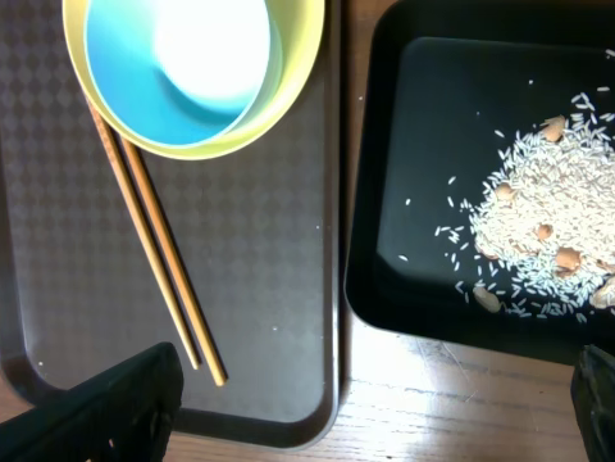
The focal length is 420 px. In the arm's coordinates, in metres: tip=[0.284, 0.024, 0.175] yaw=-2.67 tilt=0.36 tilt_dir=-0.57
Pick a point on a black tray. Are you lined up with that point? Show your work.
Black tray: at (461, 51)
Spot straight below the gripper: (425, 249)
Error right in the image ≈ 0.020 m
Error up in the image ≈ 0.122 m
Image right, in the arm's axes = (cos(yaw), sin(yaw)) = (cos(-2.67), sin(-2.67)) = (-0.891, -0.454)
Image up, in the arm's axes = (-sin(yaw), cos(yaw)) = (0.454, -0.891)
Move = error right * image right + error up * image up = 0.020 * (-0.891, -0.454) + 0.122 * (0.454, -0.891) = (0.038, -0.118) m
Target = tip + move = (0.284, 0.024) + (0.038, -0.118) = (0.322, -0.094) m
Distance to move = sqrt(0.038^2 + (-0.118)^2) = 0.124 m
Lined up (within 0.02 m)? 0.124 >= 0.02, so no
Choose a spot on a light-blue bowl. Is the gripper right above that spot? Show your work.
Light-blue bowl: at (177, 119)
Spot straight below the gripper: (425, 249)
Error right in the image ≈ -0.167 m
Error up in the image ≈ 0.084 m
Image right, in the arm's axes = (cos(yaw), sin(yaw)) = (cos(-2.67), sin(-2.67)) = (-0.891, -0.454)
Image up, in the arm's axes = (-sin(yaw), cos(yaw)) = (0.454, -0.891)
Move = error right * image right + error up * image up = -0.167 * (-0.891, -0.454) + 0.084 * (0.454, -0.891) = (0.187, 0.001) m
Target = tip + move = (0.284, 0.024) + (0.187, 0.001) = (0.471, 0.025) m
Distance to move = sqrt(0.187^2 + 0.001^2) = 0.187 m
Lined up (within 0.02 m)? 0.187 >= 0.02, so no
